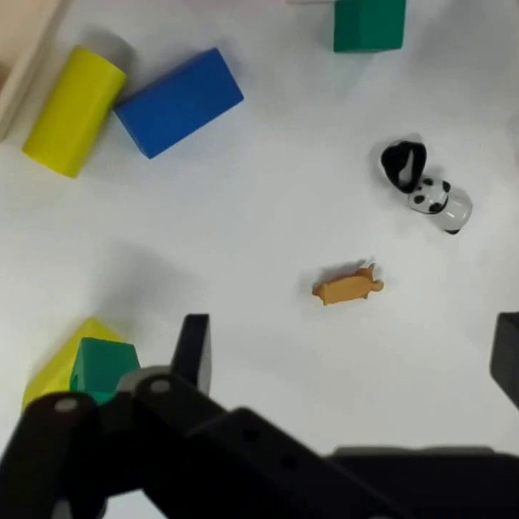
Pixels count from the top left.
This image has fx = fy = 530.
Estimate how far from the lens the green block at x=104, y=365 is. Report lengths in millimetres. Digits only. 263
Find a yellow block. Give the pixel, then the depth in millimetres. x=60, y=367, 294 millimetres
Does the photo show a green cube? Yes.
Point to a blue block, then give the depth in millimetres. x=179, y=103, 269 millimetres
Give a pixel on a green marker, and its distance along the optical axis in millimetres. Not in view.
